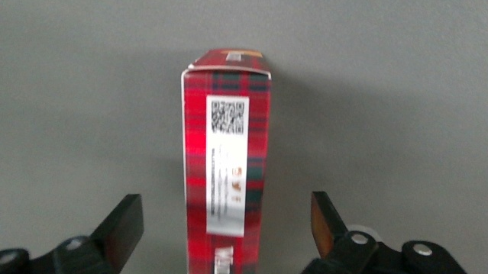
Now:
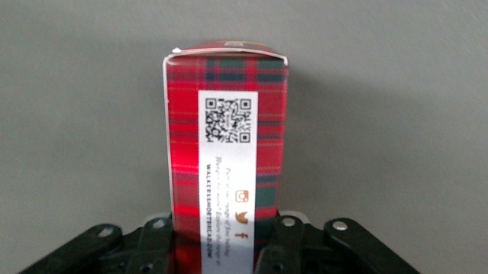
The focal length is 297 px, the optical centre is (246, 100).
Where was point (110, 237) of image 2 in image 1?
on the gripper
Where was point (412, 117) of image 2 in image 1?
[400, 129]
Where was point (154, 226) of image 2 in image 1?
on the gripper
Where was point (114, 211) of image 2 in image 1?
[146, 212]
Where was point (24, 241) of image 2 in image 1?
[70, 237]
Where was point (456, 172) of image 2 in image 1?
[441, 176]
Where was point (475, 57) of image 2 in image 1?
[453, 77]
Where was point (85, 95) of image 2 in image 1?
[122, 115]
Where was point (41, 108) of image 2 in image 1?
[86, 126]
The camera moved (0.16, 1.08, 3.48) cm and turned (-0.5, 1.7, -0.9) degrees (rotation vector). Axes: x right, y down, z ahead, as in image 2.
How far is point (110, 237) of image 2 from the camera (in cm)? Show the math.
Same point in image 1: it moves with the camera, so can't triangulate
Estimated depth ≈ 10.4 cm
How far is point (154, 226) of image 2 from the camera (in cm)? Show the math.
Same point in image 1: it moves with the camera, so can't triangulate
Estimated depth ≈ 11.4 cm
